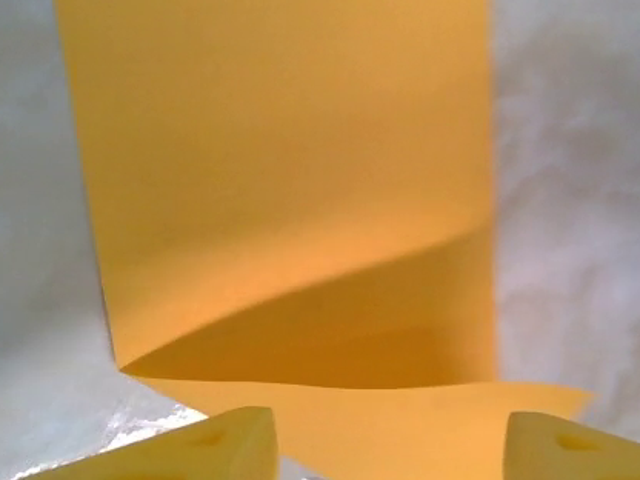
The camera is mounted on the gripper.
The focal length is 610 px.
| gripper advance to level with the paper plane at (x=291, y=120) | 5.5 centimeters |
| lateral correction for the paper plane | left |
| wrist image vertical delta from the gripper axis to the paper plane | 3.4 centimeters up |
